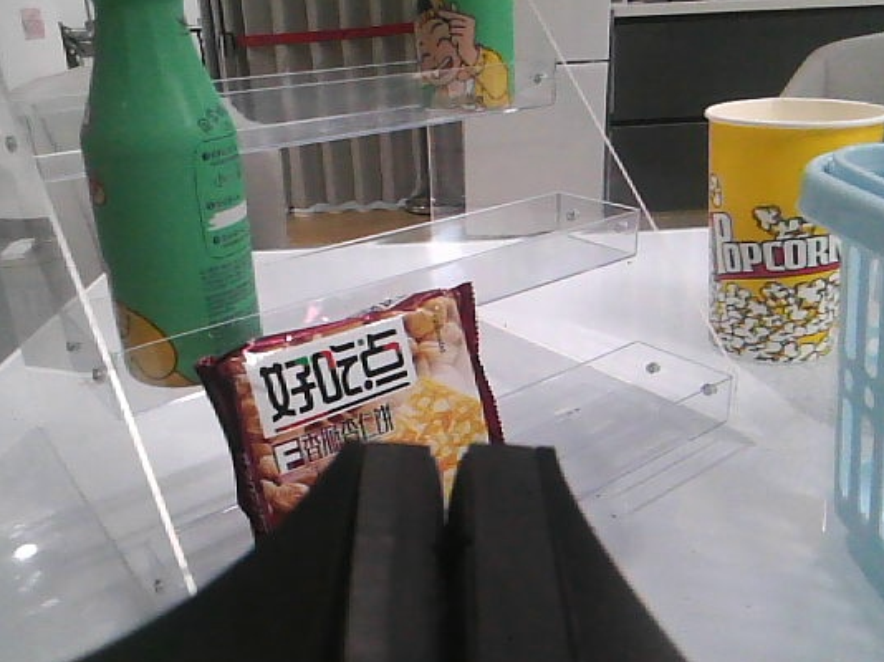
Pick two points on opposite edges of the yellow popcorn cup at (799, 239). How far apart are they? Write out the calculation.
Physical size ≈ 19.5 cm
Edges: (799, 98), (799, 361)
Apparent size = 361 − 98 = 263 px
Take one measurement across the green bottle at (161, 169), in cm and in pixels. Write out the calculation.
Physical size ≈ 6.4 cm
Edges: (88, 183), (240, 156)
Apparent size = √((240 − 88)² + (183 − 156)²) = 154 px
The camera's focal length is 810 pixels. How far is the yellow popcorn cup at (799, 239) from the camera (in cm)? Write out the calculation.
Distance from the camera = focal length × physical size ÷ apparent size = 810 × 19.5 ÷ 263 = 60.1 cm
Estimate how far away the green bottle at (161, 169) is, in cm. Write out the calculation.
Distance from the camera = focal length × physical size ÷ apparent size = 810 × 6.4 ÷ 154 = 33.7 cm
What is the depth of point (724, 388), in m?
0.559
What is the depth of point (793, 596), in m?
0.371
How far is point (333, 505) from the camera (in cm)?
9.7
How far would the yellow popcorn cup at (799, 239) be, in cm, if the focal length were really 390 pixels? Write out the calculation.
Distance from the camera = focal length × physical size ÷ apparent size = 390 × 19.5 ÷ 263 = 28.9 cm
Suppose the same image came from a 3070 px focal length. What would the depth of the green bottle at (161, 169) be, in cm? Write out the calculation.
Distance from the camera = focal length × physical size ÷ apparent size = 3070 × 6.4 ÷ 154 = 127.6 cm
